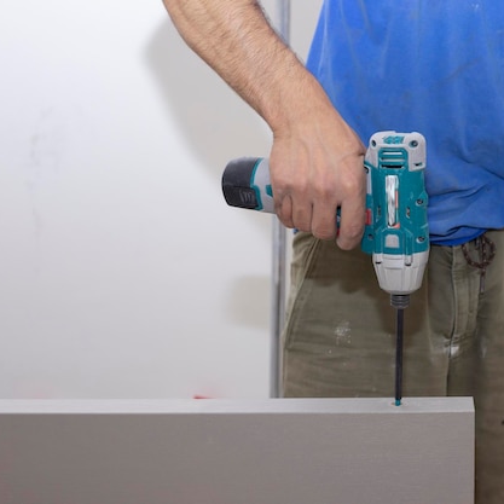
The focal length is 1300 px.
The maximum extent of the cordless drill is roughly 0.20 m.
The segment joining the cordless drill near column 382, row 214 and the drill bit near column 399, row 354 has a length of 0.14 m.
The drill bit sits 1.29 m from the camera.
